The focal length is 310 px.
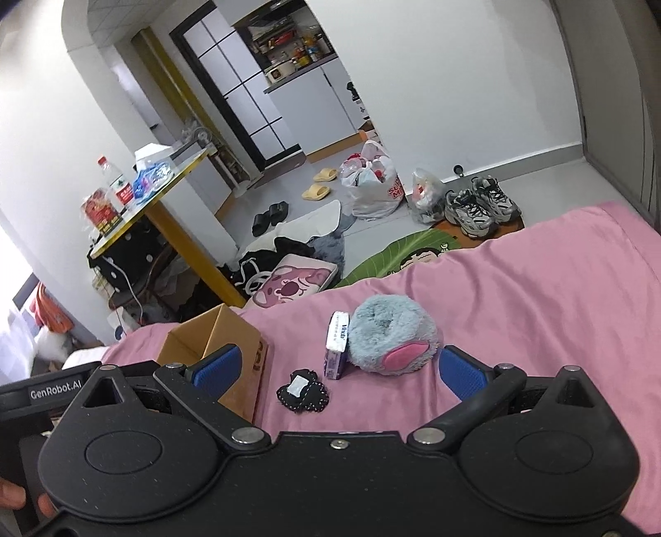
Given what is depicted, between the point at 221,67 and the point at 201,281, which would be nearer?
the point at 201,281

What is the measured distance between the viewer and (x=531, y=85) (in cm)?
86.6

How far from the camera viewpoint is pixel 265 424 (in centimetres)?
34.1

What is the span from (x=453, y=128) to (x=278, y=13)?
1.983 meters

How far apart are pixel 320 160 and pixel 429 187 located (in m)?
1.524

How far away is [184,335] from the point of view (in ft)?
1.453

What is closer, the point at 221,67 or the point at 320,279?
the point at 320,279

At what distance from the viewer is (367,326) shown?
30.5cm

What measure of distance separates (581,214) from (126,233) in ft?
5.202

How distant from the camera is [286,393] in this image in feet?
1.132

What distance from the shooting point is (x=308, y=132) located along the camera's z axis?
2304 millimetres

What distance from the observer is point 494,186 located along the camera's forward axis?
98.4 cm

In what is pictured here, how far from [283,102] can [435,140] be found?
1.530 metres

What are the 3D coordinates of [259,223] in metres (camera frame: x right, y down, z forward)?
(-0.506, -0.319, 1.899)

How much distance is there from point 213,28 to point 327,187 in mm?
2108

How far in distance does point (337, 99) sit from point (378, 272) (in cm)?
163.1

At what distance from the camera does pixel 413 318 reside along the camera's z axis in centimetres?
28.4

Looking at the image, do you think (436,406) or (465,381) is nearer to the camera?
(465,381)

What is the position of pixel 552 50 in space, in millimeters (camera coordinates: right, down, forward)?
(828, -864, 729)

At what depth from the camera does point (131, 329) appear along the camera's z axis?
117.8 cm

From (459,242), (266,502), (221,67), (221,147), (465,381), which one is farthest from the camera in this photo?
(221,147)

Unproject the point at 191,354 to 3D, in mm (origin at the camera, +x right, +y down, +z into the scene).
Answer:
(-249, 136, 463)

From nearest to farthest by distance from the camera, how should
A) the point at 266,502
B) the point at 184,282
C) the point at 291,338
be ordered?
the point at 266,502
the point at 291,338
the point at 184,282
